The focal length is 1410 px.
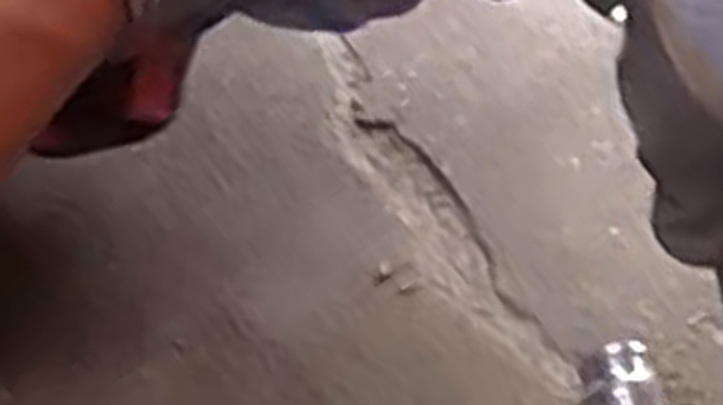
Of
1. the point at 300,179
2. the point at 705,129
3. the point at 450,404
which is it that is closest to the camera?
the point at 705,129

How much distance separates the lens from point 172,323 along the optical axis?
472 mm

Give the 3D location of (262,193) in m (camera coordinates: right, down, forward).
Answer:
(-0.035, -0.003, 0.499)

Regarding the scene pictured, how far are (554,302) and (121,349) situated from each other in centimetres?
14.5

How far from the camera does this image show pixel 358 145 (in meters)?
0.512

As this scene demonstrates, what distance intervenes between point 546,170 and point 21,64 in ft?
0.720

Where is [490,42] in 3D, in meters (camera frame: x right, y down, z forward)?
(0.049, -0.060, 0.533)

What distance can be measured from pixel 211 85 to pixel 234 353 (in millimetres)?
110

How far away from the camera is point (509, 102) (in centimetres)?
51.7

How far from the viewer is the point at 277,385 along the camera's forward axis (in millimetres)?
458

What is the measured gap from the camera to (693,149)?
36.7 cm

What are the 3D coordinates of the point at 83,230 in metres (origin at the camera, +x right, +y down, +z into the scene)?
(-0.096, 0.010, 0.496)

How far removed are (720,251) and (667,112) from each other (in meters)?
0.059

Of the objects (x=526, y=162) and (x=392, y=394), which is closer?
(x=392, y=394)

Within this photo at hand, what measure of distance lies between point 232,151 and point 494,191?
9.5cm

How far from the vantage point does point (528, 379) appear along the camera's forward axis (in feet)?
1.496

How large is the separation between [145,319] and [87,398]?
33 millimetres

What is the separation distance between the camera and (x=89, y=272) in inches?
19.17

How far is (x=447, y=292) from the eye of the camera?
475mm

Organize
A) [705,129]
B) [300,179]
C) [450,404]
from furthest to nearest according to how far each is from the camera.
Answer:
[300,179], [450,404], [705,129]

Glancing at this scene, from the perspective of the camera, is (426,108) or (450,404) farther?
(426,108)

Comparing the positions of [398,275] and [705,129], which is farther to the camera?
[398,275]

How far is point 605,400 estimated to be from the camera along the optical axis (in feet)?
1.409
